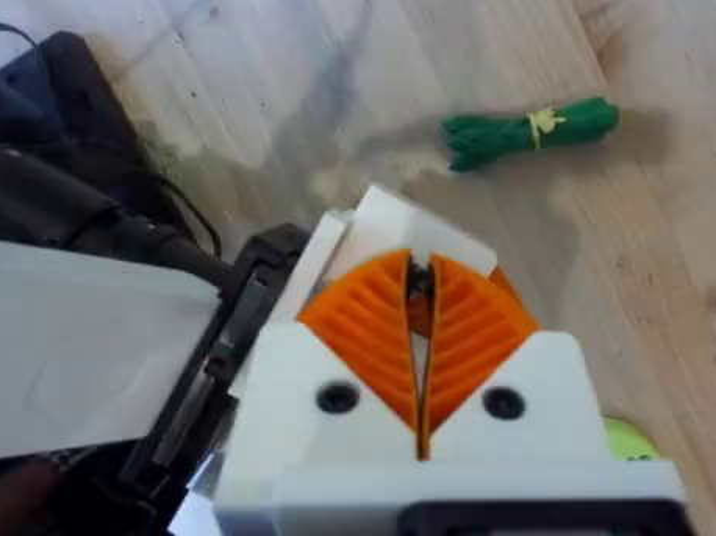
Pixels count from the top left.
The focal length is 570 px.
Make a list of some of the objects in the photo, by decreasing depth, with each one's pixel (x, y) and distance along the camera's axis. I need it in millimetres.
1. yellow-green round object: [626, 441], 367 mm
2. green cloth bundle: [476, 141], 344 mm

